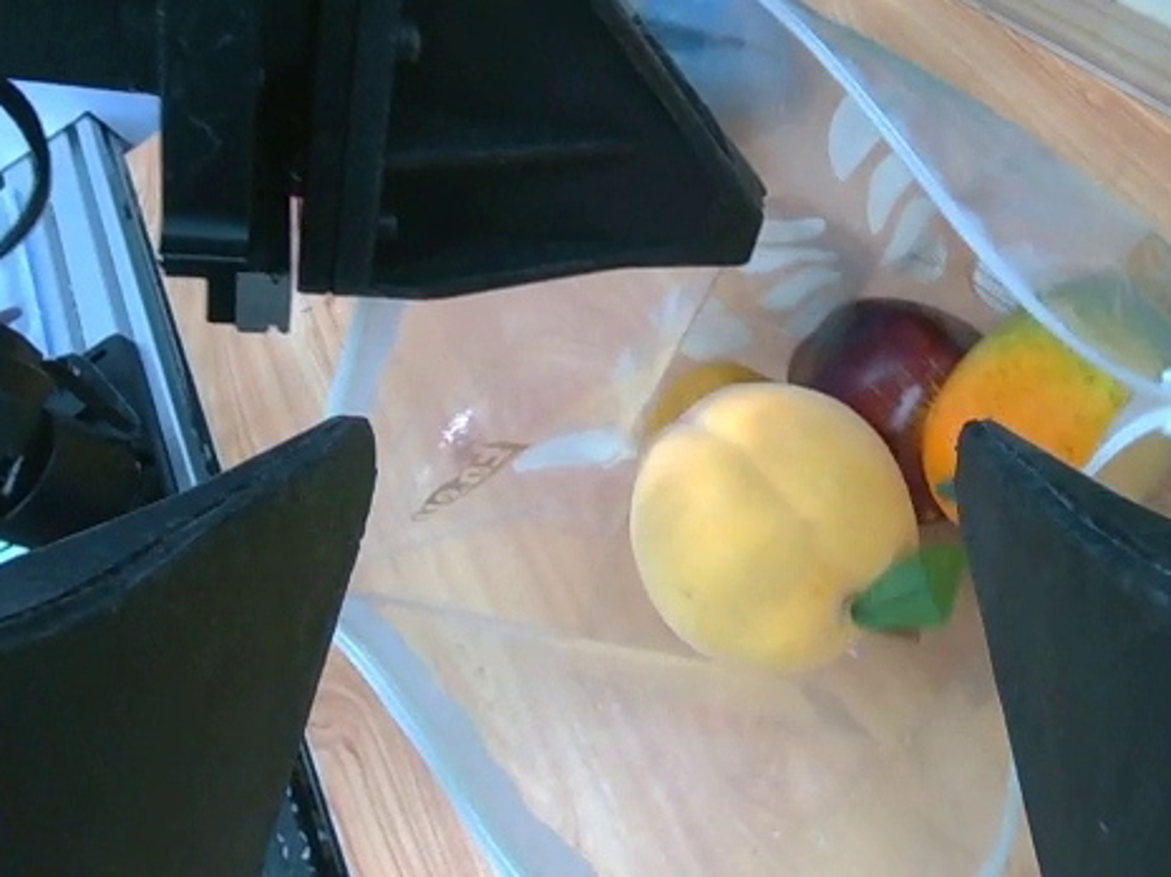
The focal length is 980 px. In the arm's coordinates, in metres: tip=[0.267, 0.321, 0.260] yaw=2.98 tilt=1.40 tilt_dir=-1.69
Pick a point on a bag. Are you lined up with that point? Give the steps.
Bag: at (661, 777)
Where the gripper would land if it went straight down: (816, 636)
Offset right in the picture ≈ -0.078 m
Offset up in the picture ≈ -0.024 m
Picture right, in the arm's axes = (cos(yaw), sin(yaw)) = (cos(2.98), sin(2.98)) = (-0.987, 0.161)
Picture up, in the arm's axes = (-sin(yaw), cos(yaw)) = (-0.161, -0.987)
Move = offset right × picture right + offset up × picture up = -0.078 × (-0.987, 0.161) + (-0.024) × (-0.161, -0.987) = (0.081, 0.011) m
Target = tip + move = (0.267, 0.321) + (0.081, 0.011) = (0.348, 0.332) m
Length of the move = √(0.081² + 0.011²) = 0.082 m
Lined up (within 0.02 m)? 0.082 ≥ 0.02, so no
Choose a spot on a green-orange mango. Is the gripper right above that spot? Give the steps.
Green-orange mango: at (1051, 386)
Where the gripper would land if it went straight down: (816, 636)
Offset right in the picture ≈ 0.070 m
Offset up in the picture ≈ 0.056 m
Picture right, in the arm's axes = (cos(yaw), sin(yaw)) = (cos(2.98), sin(2.98)) = (-0.987, 0.161)
Picture up, in the arm's axes = (-sin(yaw), cos(yaw)) = (-0.161, -0.987)
Move = offset right × picture right + offset up × picture up = 0.070 × (-0.987, 0.161) + 0.056 × (-0.161, -0.987) = (-0.078, -0.044) m
Target = tip + move = (0.267, 0.321) + (-0.078, -0.044) = (0.189, 0.277) m
Length of the move = √((-0.078)² + (-0.044)²) = 0.090 m
Lined up (within 0.02 m)? 0.090 ≥ 0.02, so no
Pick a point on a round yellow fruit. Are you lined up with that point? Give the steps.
Round yellow fruit: at (771, 522)
Where the gripper would land if it went straight down: (816, 636)
Offset right in the picture ≈ -0.006 m
Offset up in the picture ≈ 0.024 m
Picture right, in the arm's axes = (cos(yaw), sin(yaw)) = (cos(2.98), sin(2.98)) = (-0.987, 0.161)
Picture up, in the arm's axes = (-sin(yaw), cos(yaw)) = (-0.161, -0.987)
Move = offset right × picture right + offset up × picture up = -0.006 × (-0.987, 0.161) + 0.024 × (-0.161, -0.987) = (0.002, -0.025) m
Target = tip + move = (0.267, 0.321) + (0.002, -0.025) = (0.269, 0.296) m
Length of the move = √(0.002² + (-0.025)²) = 0.025 m
Lined up (within 0.02 m)? 0.025 ≥ 0.02, so no
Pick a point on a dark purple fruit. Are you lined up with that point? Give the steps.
Dark purple fruit: at (895, 369)
Where the gripper would land if it went straight down: (816, 636)
Offset right in the picture ≈ 0.029 m
Offset up in the picture ≈ 0.076 m
Picture right, in the arm's axes = (cos(yaw), sin(yaw)) = (cos(2.98), sin(2.98)) = (-0.987, 0.161)
Picture up, in the arm's axes = (-sin(yaw), cos(yaw)) = (-0.161, -0.987)
Move = offset right × picture right + offset up × picture up = 0.029 × (-0.987, 0.161) + 0.076 × (-0.161, -0.987) = (-0.041, -0.070) m
Target = tip + move = (0.267, 0.321) + (-0.041, -0.070) = (0.226, 0.251) m
Length of the move = √((-0.041)² + (-0.070)²) = 0.081 m
Lined up (within 0.02 m)? 0.081 ≥ 0.02, so no
